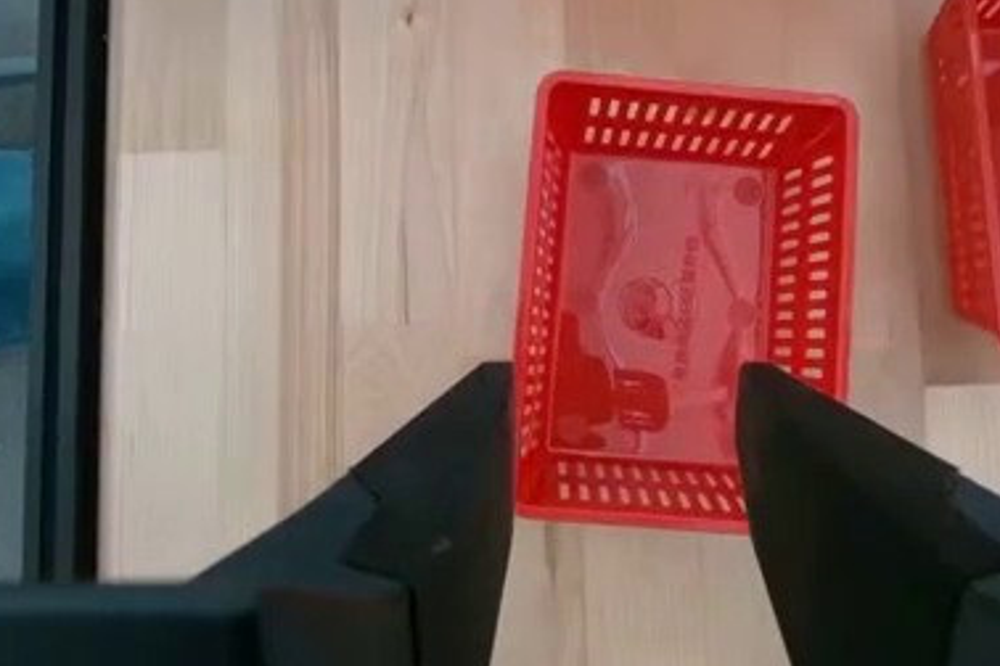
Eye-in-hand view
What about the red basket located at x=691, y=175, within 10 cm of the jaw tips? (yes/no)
No

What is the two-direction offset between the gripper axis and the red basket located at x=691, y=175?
Right 4.7 cm, down 3.7 cm

